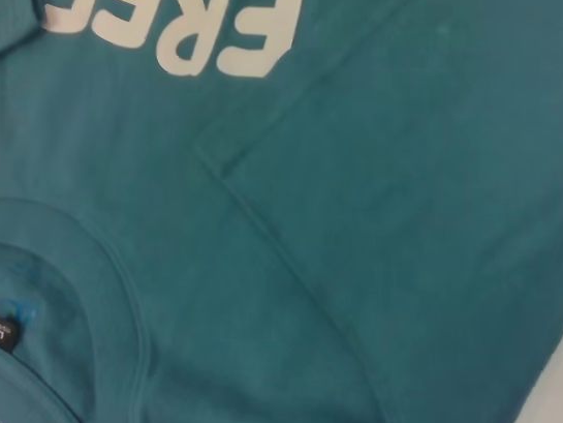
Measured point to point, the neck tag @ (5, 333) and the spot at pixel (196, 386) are 107 millimeters apart.
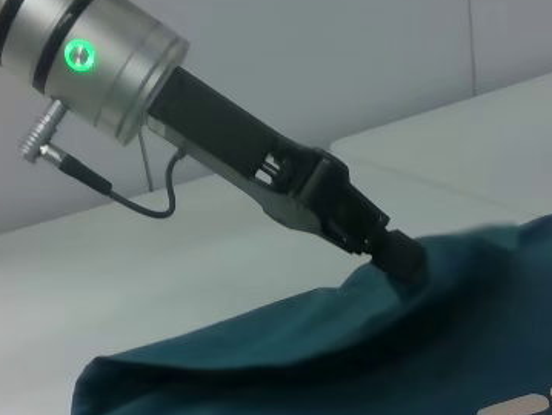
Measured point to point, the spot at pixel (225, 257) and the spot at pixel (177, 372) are 185 millimeters apart.
